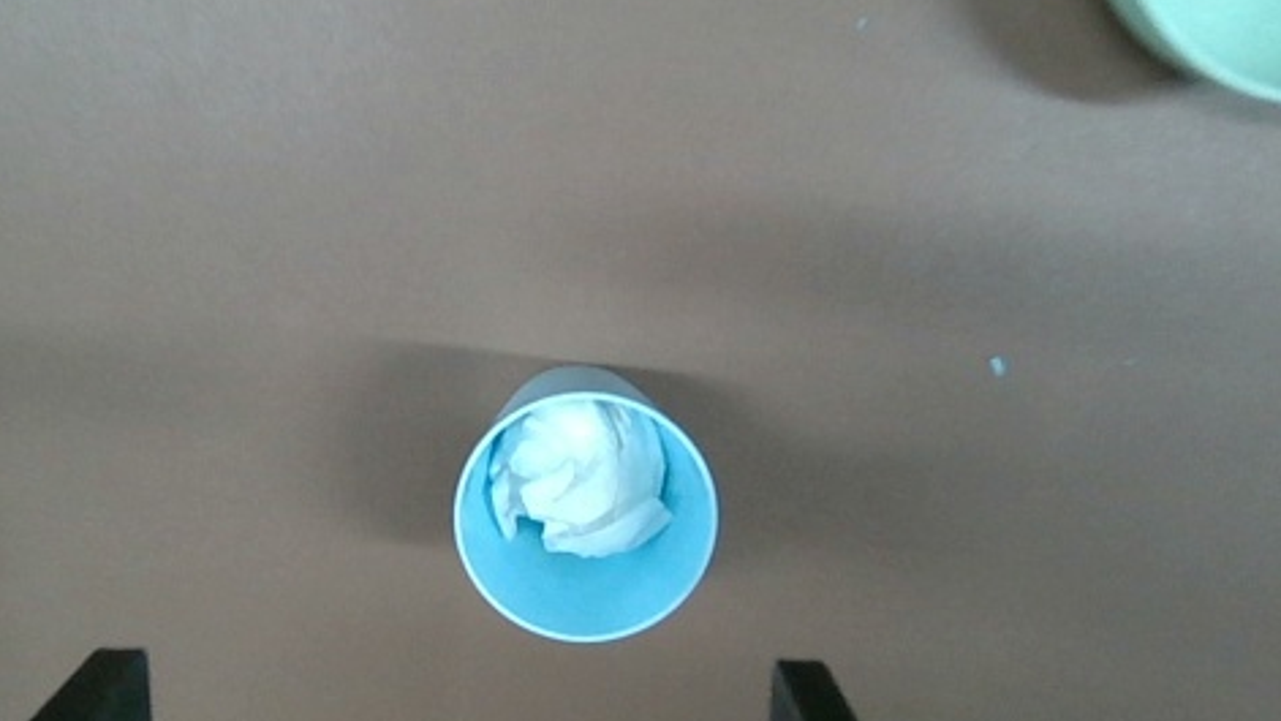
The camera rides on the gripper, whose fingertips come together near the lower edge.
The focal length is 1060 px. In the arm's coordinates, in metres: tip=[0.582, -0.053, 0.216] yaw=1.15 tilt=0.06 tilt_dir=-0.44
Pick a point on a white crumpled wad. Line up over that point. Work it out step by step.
White crumpled wad: pixel (575, 477)
Where the gripper would land: (500, 397)
Error right in the picture: about 0.024 m
Error up in the picture: about -0.018 m
Picture right, in the arm's axes = (cos(yaw), sin(yaw)) = (cos(1.15), sin(1.15)) = (0.408, 0.913)
Picture up, in the arm's axes = (-sin(yaw), cos(yaw)) = (-0.913, 0.408)
Move = error right * picture right + error up * picture up = 0.024 * (0.408, 0.913) + (-0.018) * (-0.913, 0.408) = (0.026, 0.015) m
Target = tip + move = (0.582, -0.053) + (0.026, 0.015) = (0.608, -0.038) m
Distance to move = sqrt(0.026^2 + 0.015^2) = 0.030 m
Lined up to begin with (within 0.02 m)? 0.030 >= 0.02, so no
